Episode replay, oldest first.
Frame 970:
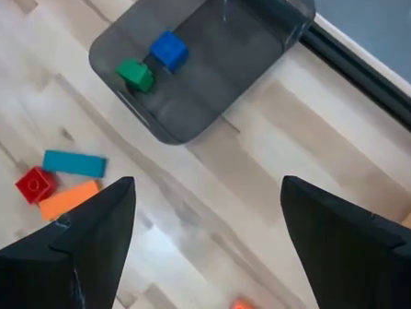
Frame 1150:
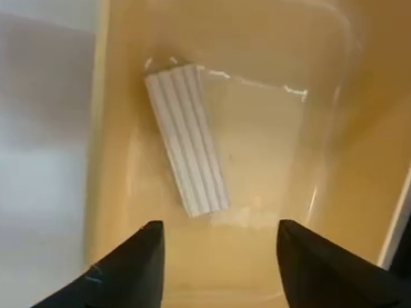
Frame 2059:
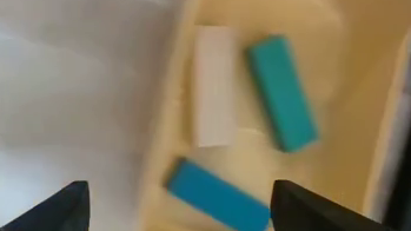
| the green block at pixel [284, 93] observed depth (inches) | 9.5 |
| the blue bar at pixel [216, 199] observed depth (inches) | 9.4 |
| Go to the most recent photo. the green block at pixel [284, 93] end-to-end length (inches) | 2.9 |
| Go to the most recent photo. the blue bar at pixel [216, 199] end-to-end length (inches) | 2.8 |
